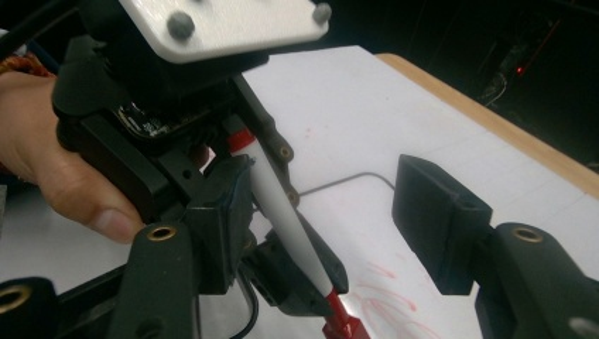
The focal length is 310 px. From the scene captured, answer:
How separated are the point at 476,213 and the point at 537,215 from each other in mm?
273

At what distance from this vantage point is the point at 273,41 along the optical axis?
6.4 cm

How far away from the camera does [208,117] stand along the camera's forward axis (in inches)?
4.20

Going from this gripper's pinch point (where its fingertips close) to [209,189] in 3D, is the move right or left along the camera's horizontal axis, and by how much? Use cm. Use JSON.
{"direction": "left", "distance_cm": 3.5}

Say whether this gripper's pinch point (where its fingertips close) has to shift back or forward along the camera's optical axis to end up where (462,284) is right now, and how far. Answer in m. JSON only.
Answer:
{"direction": "back", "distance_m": 0.021}

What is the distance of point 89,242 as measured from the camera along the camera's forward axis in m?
0.207

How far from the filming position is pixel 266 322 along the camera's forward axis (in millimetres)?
181

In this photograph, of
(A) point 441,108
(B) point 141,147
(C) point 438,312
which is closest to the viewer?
(B) point 141,147

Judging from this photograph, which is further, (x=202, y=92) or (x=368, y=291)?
(x=368, y=291)

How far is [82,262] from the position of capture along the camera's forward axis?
0.197 metres

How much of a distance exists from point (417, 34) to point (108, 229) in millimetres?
1482

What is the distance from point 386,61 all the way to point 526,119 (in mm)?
1436

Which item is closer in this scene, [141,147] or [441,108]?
[141,147]

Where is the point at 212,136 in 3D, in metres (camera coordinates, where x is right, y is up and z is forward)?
(-0.033, 0.013, 0.119)

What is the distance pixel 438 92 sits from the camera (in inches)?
18.89

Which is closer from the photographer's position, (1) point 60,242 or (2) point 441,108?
(1) point 60,242

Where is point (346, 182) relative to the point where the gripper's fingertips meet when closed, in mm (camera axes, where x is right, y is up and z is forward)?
(36, -3, 169)

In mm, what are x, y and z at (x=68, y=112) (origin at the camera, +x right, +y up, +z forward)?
(-62, 16, 82)

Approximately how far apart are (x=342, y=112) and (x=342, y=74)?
4.32 inches

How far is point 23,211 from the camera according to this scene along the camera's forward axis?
0.216 m

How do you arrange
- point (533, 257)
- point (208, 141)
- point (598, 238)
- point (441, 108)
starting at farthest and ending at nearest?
point (441, 108) > point (598, 238) > point (208, 141) > point (533, 257)

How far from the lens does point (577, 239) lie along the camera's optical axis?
272 millimetres

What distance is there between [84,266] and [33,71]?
119 mm

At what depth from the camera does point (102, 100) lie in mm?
87

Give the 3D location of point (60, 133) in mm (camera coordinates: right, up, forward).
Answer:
(-74, 11, 94)

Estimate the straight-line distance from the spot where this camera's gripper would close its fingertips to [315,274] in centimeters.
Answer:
3.3

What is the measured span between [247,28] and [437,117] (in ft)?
1.286
